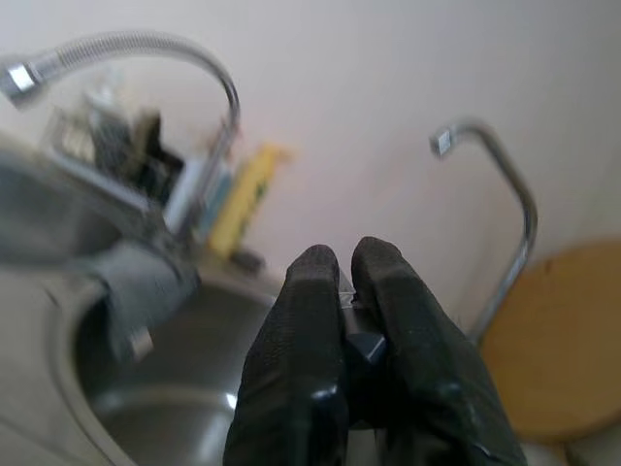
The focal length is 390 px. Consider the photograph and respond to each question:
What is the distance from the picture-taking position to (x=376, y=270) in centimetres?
7.8

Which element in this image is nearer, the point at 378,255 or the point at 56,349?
the point at 378,255

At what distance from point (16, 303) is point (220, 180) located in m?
0.347

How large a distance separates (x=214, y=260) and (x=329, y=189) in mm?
208

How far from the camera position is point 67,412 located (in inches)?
7.84

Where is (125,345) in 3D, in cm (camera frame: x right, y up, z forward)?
(-18.8, -11.8, 39.9)

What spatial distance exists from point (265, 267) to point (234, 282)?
0.104 meters

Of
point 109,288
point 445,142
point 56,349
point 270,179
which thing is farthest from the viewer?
point 270,179

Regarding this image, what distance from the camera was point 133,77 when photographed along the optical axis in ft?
2.092

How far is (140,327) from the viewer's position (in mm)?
409

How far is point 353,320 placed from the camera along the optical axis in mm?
68

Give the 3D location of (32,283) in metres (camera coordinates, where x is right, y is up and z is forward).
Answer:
(-0.216, -0.043, 0.305)

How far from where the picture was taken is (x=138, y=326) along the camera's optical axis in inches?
16.01

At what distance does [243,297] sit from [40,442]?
351 millimetres

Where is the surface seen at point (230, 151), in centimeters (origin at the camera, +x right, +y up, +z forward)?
(-12.4, 12.1, 61.4)

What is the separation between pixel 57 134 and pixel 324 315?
68.9 centimetres

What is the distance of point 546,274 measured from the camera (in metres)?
0.560

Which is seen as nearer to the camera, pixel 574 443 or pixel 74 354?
pixel 74 354

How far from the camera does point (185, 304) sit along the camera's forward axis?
473 mm

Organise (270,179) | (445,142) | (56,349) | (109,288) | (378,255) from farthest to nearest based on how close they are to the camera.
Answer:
(270,179)
(445,142)
(109,288)
(56,349)
(378,255)

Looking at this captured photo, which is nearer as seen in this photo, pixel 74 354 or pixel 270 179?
pixel 74 354

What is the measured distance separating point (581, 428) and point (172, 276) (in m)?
0.453

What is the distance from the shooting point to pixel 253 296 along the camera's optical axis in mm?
531
